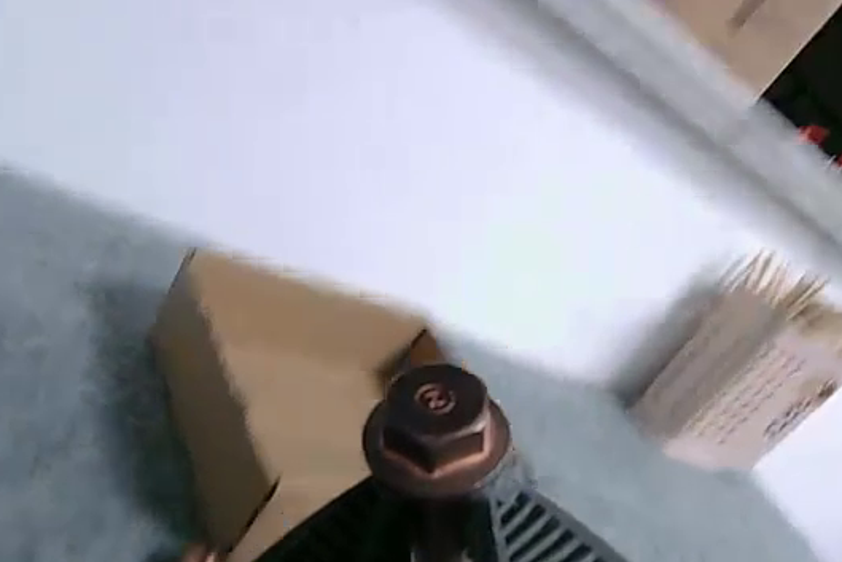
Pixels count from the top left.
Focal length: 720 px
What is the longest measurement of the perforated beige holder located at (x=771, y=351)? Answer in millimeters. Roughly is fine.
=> ~196 mm.
